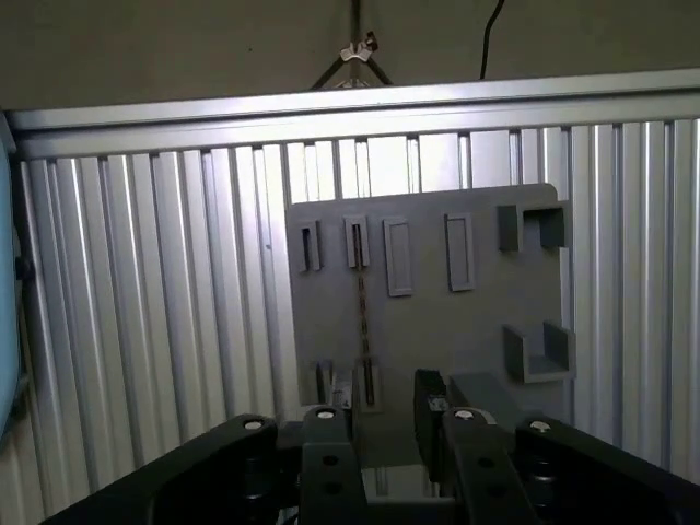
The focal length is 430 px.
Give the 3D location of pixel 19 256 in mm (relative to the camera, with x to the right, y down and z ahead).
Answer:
(-244, -8, 315)

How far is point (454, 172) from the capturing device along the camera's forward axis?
0.331 m

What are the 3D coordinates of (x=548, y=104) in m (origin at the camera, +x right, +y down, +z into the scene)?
(0.151, -0.125, 0.328)

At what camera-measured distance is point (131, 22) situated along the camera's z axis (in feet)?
3.468

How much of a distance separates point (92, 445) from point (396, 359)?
0.258 meters

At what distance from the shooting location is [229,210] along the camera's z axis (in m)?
0.333

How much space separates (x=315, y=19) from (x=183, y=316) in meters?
0.960

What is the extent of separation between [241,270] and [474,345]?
0.626 ft

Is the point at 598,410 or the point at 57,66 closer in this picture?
the point at 598,410

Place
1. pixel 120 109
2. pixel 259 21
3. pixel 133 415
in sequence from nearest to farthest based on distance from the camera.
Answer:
pixel 120 109 < pixel 133 415 < pixel 259 21

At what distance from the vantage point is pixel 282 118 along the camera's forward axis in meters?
0.329

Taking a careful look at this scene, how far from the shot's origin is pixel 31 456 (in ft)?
1.152

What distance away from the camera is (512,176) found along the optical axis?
33.4 centimetres

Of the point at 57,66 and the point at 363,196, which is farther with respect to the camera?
the point at 57,66

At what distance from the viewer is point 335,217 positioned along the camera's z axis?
32.5 cm

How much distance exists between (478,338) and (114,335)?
0.287 m

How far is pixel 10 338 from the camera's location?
304 mm

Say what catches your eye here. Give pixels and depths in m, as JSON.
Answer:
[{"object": "table", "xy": [163, 329], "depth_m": 0.341}]
